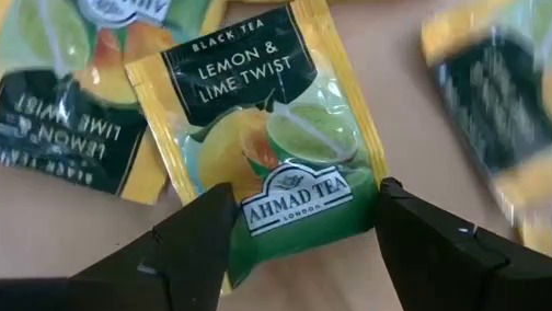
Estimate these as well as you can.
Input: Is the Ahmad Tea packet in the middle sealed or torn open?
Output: It looks sealed, with no visible tear.
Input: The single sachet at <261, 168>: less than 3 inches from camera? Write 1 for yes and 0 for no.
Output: 0
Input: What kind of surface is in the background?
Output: It is a plain, smooth, pinkish-beige surface.
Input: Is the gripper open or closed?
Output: The gripper's black fingers are apart, with the middle tea packet between them.
